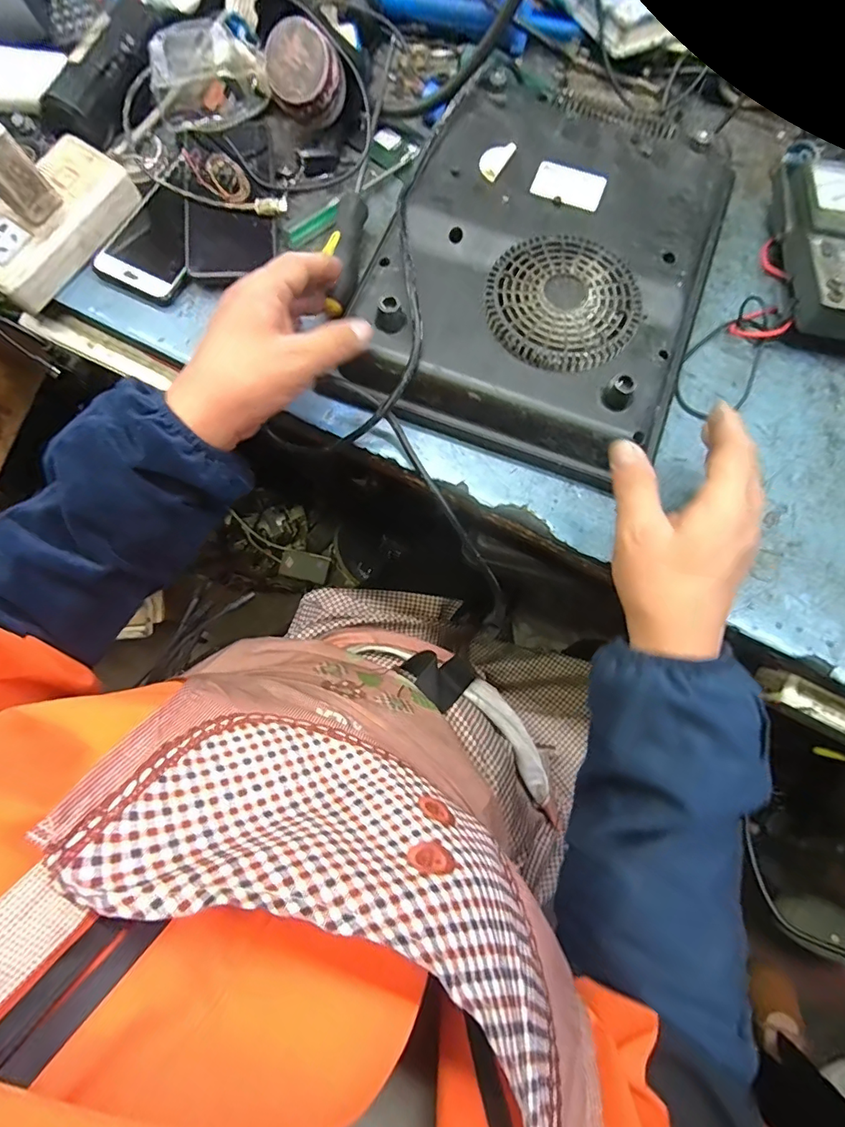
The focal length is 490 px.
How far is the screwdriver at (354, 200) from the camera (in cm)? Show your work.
Edge pixels: (389, 44), (343, 314)
Physical span across the line of sight ≈ 24.4 cm
Span in the image = sqrt((389 - 343)^2 + (314 - 44)^2) = 274 px
Depth = focal length * physical span / span in the image = 490 * 24.4 / 274 = 43.6 cm
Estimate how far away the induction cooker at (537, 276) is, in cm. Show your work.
Edge pixels: (601, 105), (482, 448)
Physical span across the line of sight ≈ 30.3 cm
Span in the image = sqrt((601 - 482)^2 + (448 - 105)^2) = 363 px
Depth = focal length * physical span / span in the image = 490 * 30.3 / 363 = 40.9 cm
